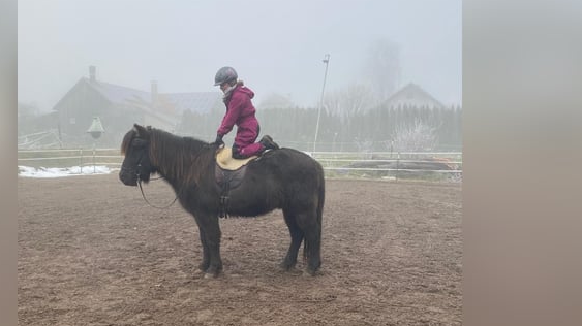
How much length does the dark horse located at (243, 200) have? A rough figure will do.
1.9 m

what depth is the dark horse located at (243, 200) at
A rough figure will do.
4.1 m

